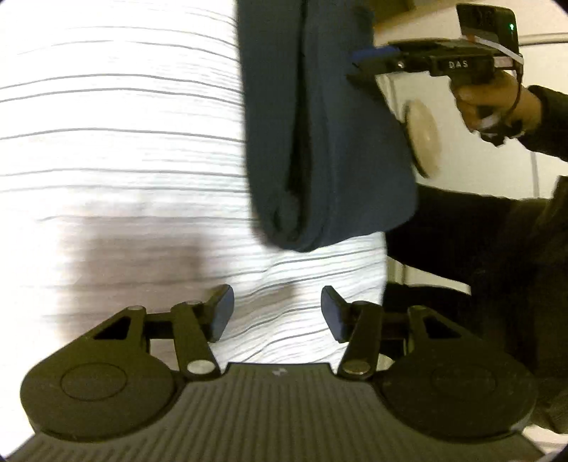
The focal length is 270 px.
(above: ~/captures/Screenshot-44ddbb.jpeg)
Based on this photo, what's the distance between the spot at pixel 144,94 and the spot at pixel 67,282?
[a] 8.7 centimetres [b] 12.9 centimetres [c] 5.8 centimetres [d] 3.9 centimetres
b
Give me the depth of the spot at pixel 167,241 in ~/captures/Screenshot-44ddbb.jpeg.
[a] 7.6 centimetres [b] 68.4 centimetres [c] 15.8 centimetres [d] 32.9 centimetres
c
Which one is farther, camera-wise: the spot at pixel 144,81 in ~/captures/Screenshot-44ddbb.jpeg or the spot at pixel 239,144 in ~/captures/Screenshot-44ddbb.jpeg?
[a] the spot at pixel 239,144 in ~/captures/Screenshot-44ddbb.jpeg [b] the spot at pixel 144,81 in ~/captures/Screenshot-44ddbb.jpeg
a
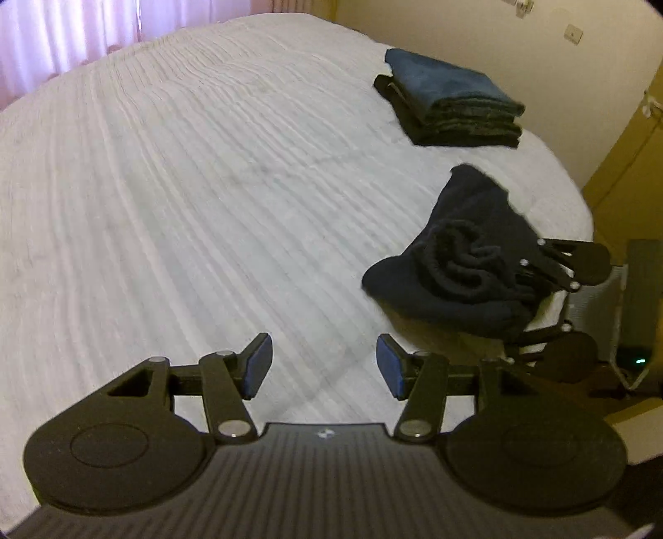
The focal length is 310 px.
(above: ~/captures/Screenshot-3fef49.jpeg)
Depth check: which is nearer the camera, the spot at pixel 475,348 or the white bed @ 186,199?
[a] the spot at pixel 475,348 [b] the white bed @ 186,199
a
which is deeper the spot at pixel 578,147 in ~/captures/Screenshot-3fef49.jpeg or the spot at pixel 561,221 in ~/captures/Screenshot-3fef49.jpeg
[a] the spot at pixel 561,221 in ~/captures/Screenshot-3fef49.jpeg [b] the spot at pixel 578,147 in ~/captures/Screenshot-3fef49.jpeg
b
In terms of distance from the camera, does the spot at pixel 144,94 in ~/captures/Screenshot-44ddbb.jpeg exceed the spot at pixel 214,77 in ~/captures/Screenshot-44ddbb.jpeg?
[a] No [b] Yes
a
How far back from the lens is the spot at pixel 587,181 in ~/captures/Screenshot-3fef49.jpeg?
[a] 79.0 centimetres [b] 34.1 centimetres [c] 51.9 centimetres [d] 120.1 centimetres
d
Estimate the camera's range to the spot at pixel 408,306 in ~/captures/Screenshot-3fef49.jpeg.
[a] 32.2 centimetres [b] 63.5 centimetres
a
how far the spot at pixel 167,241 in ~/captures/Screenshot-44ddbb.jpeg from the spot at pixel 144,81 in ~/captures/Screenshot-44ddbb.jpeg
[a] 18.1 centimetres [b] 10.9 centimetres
b
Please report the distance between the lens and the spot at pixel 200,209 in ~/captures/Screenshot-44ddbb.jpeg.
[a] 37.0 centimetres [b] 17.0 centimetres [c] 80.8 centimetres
b
